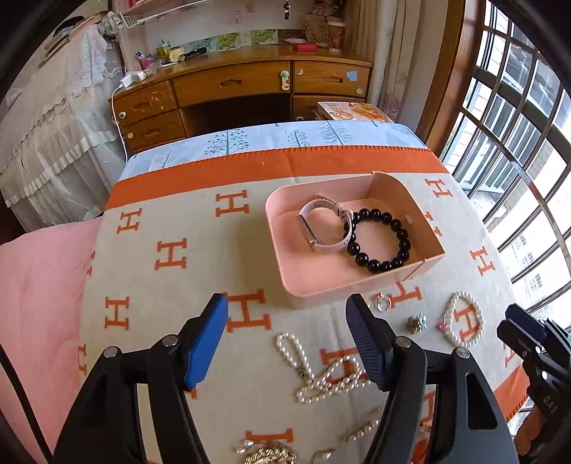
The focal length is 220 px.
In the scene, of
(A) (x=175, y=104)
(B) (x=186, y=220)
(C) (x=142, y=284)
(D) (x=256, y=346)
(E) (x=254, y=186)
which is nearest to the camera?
(D) (x=256, y=346)

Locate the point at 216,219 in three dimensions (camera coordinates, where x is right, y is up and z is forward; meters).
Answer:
(-0.090, 0.030, 0.280)

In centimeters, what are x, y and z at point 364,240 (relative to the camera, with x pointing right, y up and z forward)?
(9.8, 0.2, 25.5)

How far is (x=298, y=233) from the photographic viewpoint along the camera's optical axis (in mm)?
262

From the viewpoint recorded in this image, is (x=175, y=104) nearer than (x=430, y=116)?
No

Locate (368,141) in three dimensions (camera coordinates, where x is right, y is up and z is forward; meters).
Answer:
(0.168, 0.199, 0.378)

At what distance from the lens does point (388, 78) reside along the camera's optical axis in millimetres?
670

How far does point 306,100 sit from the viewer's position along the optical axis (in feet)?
2.63

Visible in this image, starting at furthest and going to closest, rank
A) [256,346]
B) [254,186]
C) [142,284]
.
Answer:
[254,186]
[142,284]
[256,346]

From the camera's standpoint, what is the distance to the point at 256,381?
179mm

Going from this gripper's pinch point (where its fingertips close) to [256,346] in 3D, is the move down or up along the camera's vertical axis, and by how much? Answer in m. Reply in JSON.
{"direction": "down", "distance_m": 0.067}

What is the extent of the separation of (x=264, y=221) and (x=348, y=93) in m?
0.85

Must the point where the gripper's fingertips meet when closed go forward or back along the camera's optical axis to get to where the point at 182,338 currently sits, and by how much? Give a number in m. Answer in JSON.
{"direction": "back", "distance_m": 0.054}

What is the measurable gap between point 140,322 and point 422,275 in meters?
0.34

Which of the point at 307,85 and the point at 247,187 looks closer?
the point at 247,187

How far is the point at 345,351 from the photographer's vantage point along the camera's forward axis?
0.629ft

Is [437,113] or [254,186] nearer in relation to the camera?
[254,186]

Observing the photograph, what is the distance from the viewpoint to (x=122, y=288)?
226 millimetres

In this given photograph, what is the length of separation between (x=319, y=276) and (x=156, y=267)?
0.660 ft

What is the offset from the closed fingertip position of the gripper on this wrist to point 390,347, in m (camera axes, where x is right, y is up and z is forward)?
(0.040, -0.005, -0.062)

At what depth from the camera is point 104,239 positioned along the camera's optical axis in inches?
10.50

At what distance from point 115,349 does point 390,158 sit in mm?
438

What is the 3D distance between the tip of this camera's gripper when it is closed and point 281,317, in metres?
0.09

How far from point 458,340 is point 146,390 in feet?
1.18

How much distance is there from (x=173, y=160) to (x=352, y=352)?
0.42 meters

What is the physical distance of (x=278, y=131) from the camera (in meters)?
0.40

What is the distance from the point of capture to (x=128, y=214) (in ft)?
0.96
